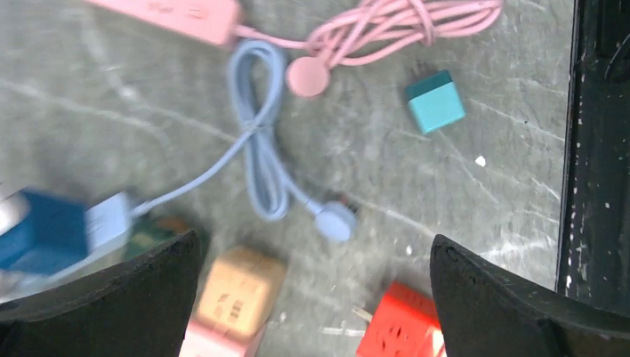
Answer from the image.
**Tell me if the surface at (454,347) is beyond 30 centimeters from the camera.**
No.

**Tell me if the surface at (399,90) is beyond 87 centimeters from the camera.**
No.

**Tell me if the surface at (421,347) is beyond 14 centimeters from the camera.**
Yes.

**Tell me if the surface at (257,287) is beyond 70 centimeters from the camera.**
No.

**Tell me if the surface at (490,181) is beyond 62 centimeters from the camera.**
No.

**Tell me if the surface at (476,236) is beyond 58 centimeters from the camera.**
No.

